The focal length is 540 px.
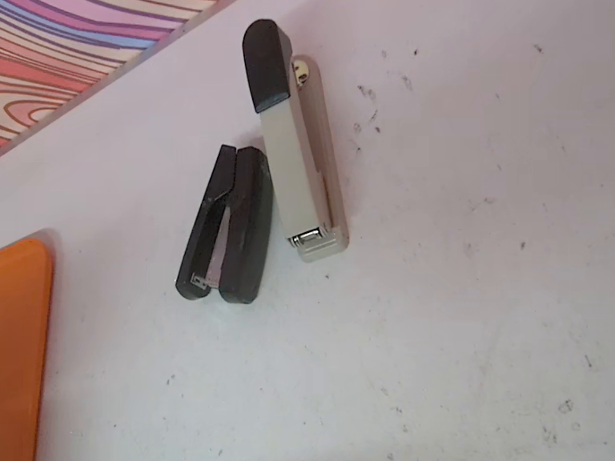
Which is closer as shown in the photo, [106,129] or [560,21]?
[560,21]

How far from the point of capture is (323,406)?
320 millimetres

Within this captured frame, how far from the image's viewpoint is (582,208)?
30.1 centimetres

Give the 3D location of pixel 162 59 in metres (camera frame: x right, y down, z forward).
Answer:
(-0.145, -0.156, 0.508)

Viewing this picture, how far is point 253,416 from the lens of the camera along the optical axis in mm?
337

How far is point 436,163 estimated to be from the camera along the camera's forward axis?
0.344m

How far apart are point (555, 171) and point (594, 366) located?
97 mm

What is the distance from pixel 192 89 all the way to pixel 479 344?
31.3 cm

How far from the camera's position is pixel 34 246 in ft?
1.608

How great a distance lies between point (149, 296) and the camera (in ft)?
1.342

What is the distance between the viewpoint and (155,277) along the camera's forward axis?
1.356 feet

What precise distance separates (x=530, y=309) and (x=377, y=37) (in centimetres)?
20.8

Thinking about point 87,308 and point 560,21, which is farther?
point 87,308

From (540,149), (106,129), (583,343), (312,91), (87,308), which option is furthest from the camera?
(106,129)

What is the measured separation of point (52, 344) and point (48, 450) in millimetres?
83

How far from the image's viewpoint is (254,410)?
1.106 ft

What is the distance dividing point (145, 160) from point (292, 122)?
0.185m

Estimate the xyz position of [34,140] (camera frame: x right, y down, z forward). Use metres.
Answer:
(-0.312, -0.095, 0.567)

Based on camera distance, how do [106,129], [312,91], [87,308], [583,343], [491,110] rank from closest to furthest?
[583,343], [491,110], [312,91], [87,308], [106,129]

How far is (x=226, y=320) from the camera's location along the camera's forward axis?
37.0 cm

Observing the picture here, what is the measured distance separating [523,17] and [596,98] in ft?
0.233

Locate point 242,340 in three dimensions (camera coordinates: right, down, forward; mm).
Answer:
(-47, 69, 359)

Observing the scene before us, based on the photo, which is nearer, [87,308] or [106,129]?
[87,308]
